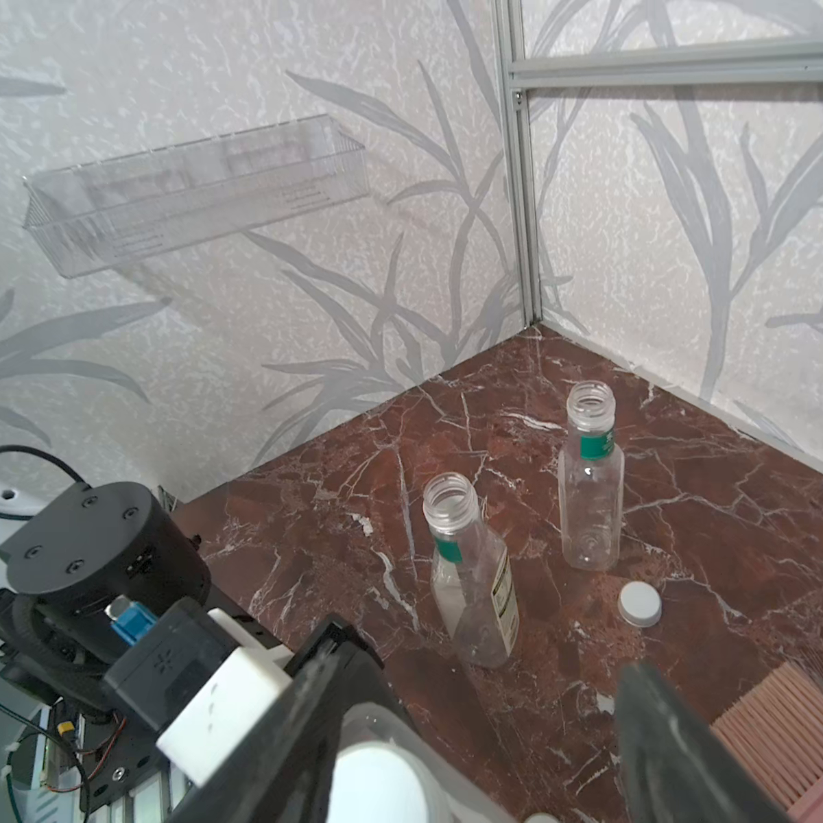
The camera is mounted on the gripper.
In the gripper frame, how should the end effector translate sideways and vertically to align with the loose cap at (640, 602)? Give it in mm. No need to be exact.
160 mm right; 270 mm down.
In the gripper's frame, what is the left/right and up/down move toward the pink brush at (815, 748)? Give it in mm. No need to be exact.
258 mm right; 282 mm down.
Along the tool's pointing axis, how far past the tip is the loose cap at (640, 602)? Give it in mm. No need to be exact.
270 mm.
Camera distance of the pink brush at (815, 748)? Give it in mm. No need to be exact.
353 mm.
